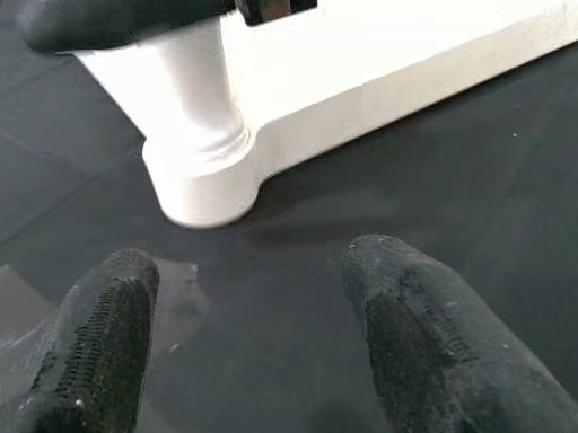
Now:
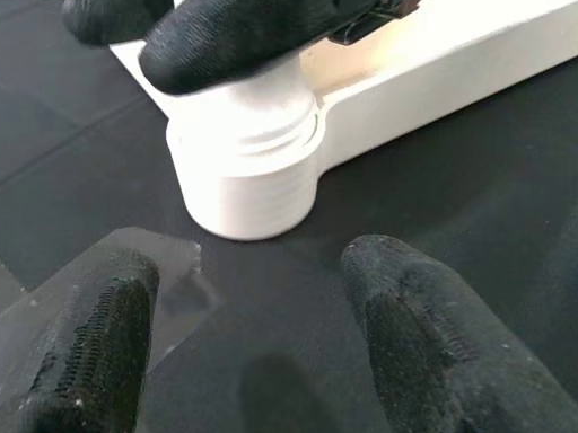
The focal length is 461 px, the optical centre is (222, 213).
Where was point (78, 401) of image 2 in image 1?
on the gripper
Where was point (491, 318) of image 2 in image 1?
on the gripper
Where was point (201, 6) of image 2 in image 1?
moved
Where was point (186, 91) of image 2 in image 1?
moved
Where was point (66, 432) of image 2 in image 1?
on the gripper
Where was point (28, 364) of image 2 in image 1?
on the gripper
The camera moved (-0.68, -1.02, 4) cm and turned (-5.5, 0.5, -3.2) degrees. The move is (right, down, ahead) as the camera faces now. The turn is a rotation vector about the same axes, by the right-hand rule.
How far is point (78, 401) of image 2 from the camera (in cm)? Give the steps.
Match in image 1: it moves with the camera, so can't triangulate
Depth by eye ≈ 6.1 cm
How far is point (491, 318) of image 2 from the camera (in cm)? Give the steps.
Match in image 1: it moves with the camera, so can't triangulate
Depth by eye ≈ 6.6 cm
